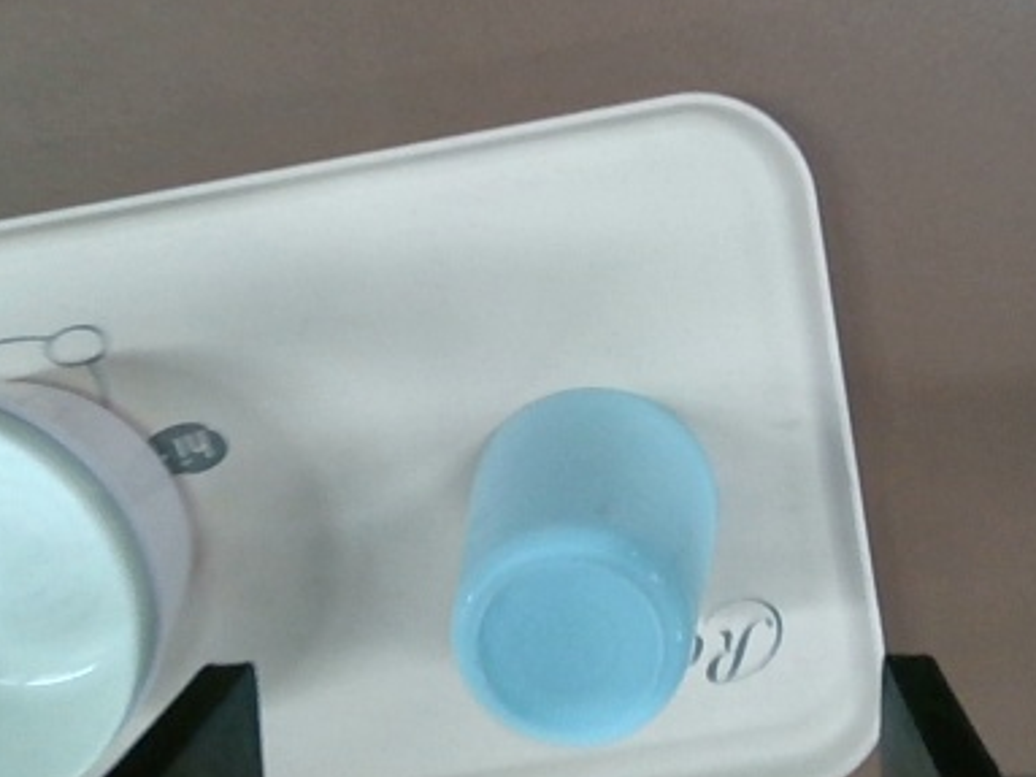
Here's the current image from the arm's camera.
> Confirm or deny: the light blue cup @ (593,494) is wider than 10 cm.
No.
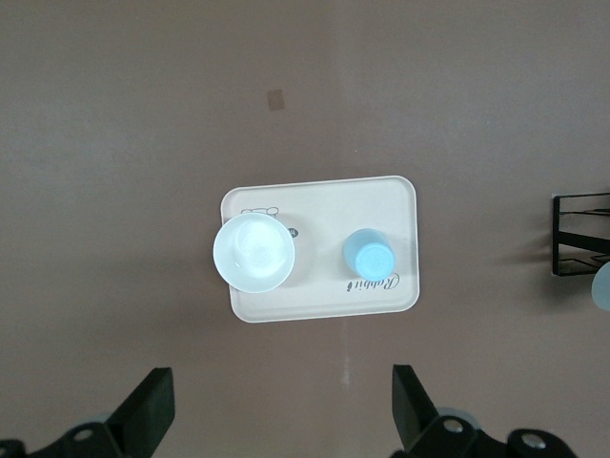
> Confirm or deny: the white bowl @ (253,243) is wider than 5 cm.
Yes.
